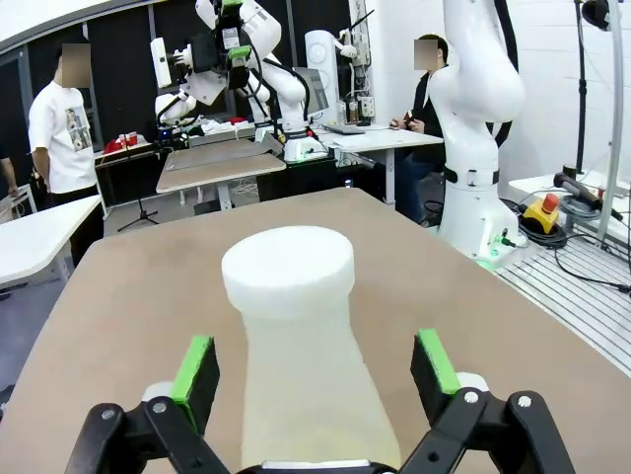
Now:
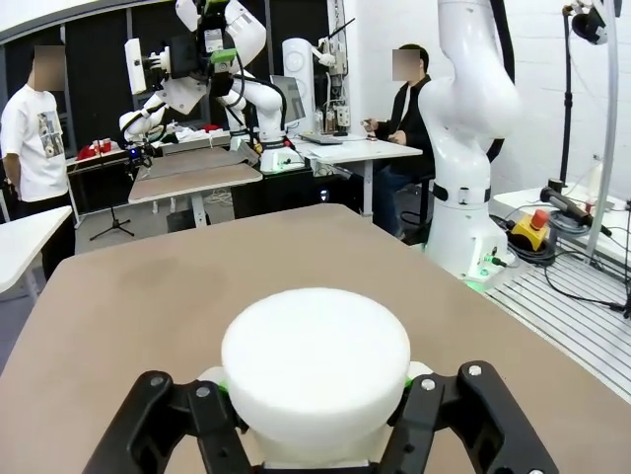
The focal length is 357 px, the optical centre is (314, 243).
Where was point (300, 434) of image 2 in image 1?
[271, 310]
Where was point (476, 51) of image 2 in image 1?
[479, 40]
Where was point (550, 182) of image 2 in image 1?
[565, 168]
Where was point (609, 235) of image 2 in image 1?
[620, 219]
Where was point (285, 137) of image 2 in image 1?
[308, 127]
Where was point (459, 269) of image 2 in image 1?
[470, 248]
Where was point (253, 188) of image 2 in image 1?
[277, 177]
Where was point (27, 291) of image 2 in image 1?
[58, 275]
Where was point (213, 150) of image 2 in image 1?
[238, 142]
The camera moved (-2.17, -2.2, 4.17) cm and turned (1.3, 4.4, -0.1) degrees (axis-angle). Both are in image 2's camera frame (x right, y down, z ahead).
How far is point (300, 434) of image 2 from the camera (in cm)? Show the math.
Match in image 1: (271, 310)
Lens distortion: too large to triangulate
Depth by eye ~ 8.3 cm
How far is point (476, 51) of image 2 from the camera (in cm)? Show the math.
Match in image 1: (479, 40)
Lens distortion: too large to triangulate
Depth by eye ~ 49.3 cm
